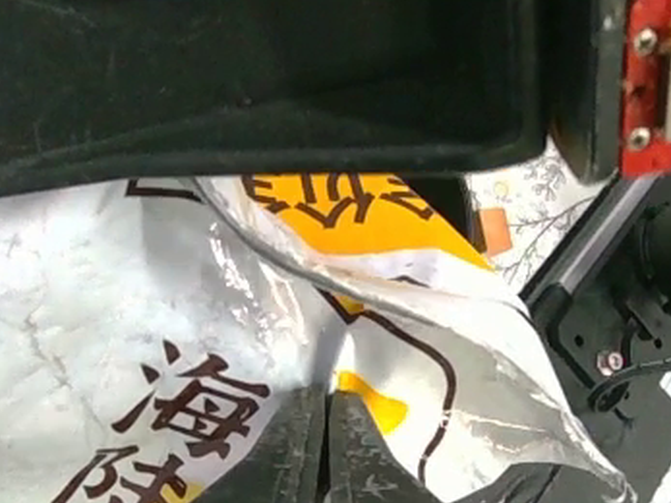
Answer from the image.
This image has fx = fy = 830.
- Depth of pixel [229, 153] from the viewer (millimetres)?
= 99
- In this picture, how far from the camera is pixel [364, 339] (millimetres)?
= 149
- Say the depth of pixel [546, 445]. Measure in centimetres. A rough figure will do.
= 16
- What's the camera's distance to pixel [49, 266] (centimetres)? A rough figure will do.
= 13
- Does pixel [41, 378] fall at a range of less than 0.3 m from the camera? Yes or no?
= yes
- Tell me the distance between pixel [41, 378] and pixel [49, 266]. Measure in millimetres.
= 20
